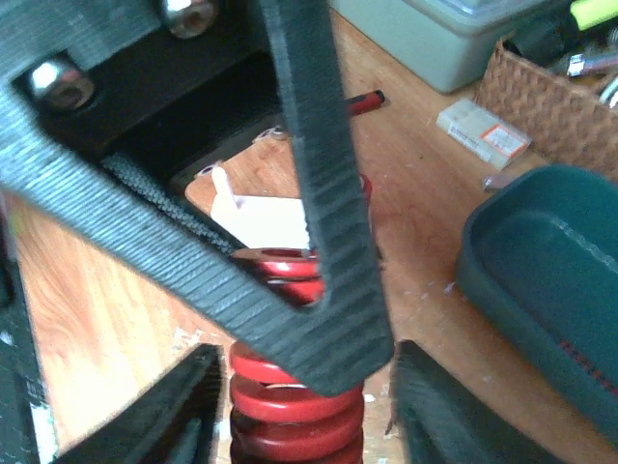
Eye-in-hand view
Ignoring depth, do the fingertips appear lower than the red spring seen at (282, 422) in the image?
No.
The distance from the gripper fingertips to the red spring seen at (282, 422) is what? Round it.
3 cm from the fingertips.
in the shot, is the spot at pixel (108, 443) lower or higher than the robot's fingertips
The spot at pixel (108, 443) is lower in the shot.
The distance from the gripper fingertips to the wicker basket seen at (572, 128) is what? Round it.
41 cm from the fingertips.
